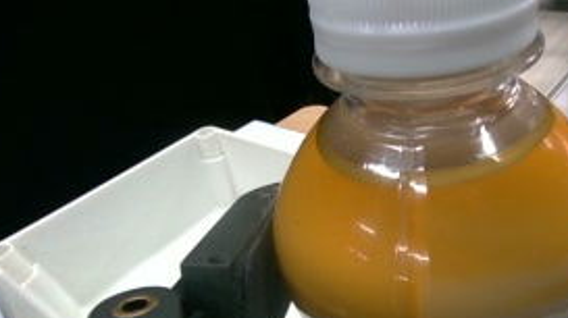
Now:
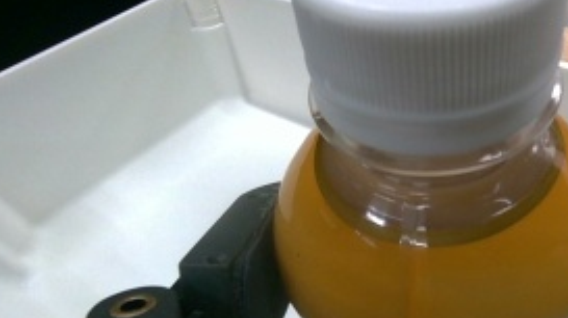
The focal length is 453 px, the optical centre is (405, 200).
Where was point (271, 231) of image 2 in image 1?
on the gripper
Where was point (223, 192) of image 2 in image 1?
hidden
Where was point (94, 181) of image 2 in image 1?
[124, 271]
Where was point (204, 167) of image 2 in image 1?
hidden
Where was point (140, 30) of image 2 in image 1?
[165, 164]
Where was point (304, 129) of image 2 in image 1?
hidden
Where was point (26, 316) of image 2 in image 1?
out of view
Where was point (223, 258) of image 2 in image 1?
on the gripper
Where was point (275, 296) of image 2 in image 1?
on the gripper
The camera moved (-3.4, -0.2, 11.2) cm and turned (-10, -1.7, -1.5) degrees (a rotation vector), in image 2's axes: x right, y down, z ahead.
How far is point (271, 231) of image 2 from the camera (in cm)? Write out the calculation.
In image 1: it moves with the camera, so can't triangulate
Estimated depth ≈ 8.8 cm
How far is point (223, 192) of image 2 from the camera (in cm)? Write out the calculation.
In image 1: hidden, so can't triangulate
Estimated depth ≈ 27.1 cm
